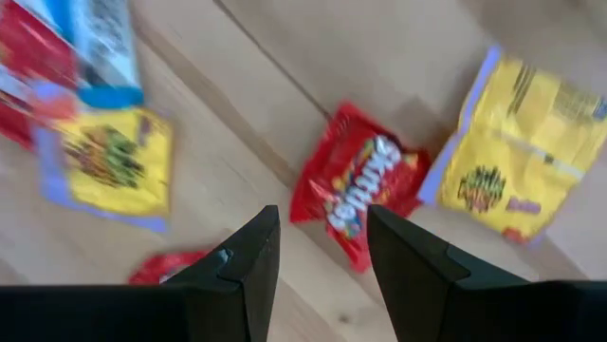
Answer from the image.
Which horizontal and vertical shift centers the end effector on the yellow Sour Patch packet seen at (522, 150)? right by 9.9 cm, then up by 1.1 cm
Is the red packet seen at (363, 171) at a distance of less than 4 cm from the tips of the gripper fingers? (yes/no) no
